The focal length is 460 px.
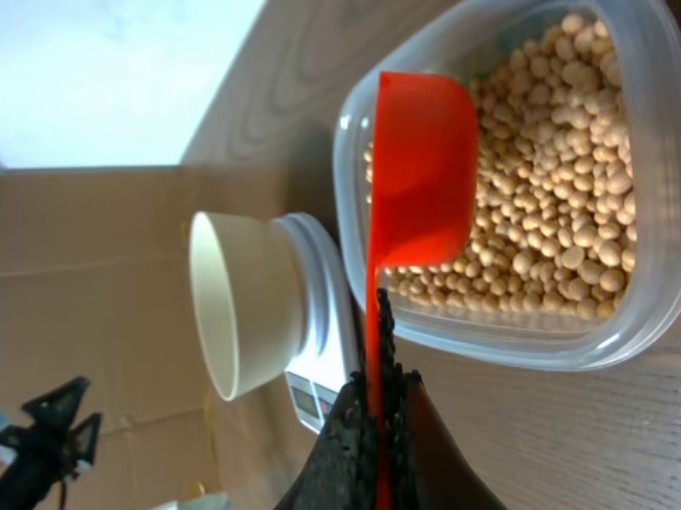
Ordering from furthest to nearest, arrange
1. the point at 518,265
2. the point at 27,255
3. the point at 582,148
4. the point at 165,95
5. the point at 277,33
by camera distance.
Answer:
the point at 27,255, the point at 165,95, the point at 277,33, the point at 518,265, the point at 582,148

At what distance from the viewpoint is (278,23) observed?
0.470m

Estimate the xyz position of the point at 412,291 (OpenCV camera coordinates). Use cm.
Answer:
(3.4, 1.7, 21.3)

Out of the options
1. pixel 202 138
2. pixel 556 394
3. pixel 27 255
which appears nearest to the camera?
pixel 556 394

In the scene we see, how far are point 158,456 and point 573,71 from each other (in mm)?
1225

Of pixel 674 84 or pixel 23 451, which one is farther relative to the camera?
pixel 23 451

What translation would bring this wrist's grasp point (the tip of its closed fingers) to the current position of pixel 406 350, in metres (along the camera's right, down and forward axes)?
(0.043, 0.035, 0.237)

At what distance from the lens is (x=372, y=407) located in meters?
0.082

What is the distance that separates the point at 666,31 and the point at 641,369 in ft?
0.438

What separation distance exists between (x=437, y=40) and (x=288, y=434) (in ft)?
1.801

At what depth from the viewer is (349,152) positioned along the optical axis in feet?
0.750

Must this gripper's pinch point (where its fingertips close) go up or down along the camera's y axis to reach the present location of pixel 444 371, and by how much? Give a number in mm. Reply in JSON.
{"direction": "down", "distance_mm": 41}

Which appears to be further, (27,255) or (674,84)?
(27,255)

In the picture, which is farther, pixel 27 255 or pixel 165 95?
pixel 27 255

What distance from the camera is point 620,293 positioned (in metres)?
0.130

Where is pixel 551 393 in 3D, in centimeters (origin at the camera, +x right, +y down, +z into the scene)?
(10.3, 6.8, 21.9)

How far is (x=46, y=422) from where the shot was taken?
621mm

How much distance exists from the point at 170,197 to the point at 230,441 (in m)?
0.580

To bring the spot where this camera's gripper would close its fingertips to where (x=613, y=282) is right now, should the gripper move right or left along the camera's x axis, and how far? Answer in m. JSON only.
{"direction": "right", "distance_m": 0.075}

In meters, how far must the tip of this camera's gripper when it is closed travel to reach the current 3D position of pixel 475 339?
0.082

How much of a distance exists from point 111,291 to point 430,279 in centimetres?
104.4

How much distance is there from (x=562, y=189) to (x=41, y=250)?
113.6 centimetres

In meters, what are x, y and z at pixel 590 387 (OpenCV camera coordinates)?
(0.112, 0.060, 0.199)

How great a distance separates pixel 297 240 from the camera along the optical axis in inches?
15.63

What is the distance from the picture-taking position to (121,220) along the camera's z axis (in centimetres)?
109.2

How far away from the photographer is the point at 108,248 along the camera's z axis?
1.082 m

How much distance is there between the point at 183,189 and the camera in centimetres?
113.2
